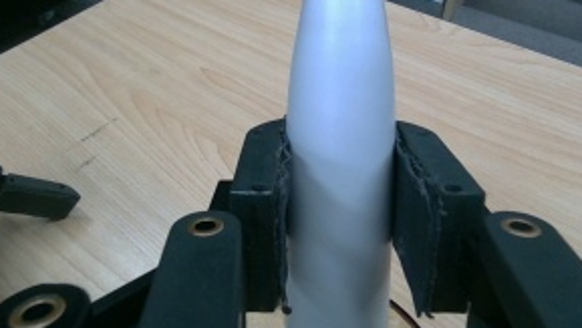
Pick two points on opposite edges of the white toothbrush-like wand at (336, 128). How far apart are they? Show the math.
Physical size ~ 2.3 cm
Edge pixels: (286, 128), (395, 128)
Apparent size = 395 - 286 = 109 px
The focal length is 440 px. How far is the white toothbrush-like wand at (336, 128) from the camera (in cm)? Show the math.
Distance = focal length * physical size / apparent size = 440 * 2.3 / 109 = 9.3 cm
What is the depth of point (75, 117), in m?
0.328
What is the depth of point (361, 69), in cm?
8.7
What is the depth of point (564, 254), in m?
0.063
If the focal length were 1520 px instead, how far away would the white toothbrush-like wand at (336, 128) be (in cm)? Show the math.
Distance = focal length * physical size / apparent size = 1520 * 2.3 / 109 = 32.1 cm
